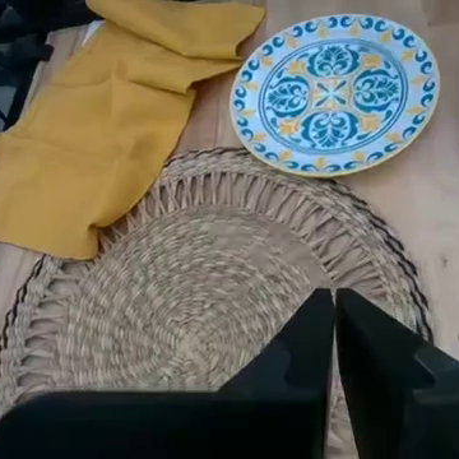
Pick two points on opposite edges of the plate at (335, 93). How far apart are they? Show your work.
True span ≈ 20.7 cm
Opposite edges: (230, 112), (439, 77)
Apparent span = sqrt((439 - 230)^2 + (112 - 77)^2) = 212 px
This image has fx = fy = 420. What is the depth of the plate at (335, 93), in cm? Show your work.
Depth = focal length * true span / apparent span = 420 * 20.7 / 212 = 41.0 cm
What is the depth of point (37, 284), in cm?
39.3
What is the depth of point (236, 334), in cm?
33.5
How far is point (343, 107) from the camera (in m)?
0.41
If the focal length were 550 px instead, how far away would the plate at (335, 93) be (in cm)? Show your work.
Depth = focal length * true span / apparent span = 550 * 20.7 / 212 = 53.7 cm
